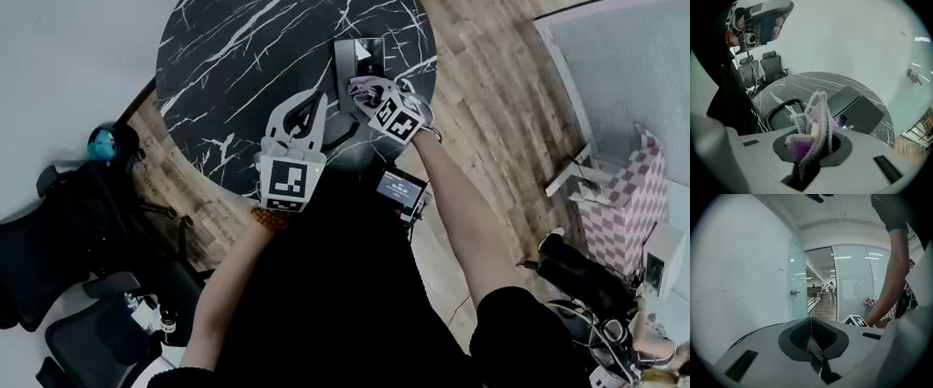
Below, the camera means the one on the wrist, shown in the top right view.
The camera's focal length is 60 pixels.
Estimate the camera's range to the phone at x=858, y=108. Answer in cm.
About 10.5 cm from the camera.
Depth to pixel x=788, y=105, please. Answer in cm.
The camera is 23.2 cm from pixel x=788, y=105.
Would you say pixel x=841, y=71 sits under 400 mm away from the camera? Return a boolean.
False
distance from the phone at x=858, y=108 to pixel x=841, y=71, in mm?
The distance is about 705 mm.
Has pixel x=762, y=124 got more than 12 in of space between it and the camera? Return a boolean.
False
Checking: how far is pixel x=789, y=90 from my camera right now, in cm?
It's about 31.8 cm away.
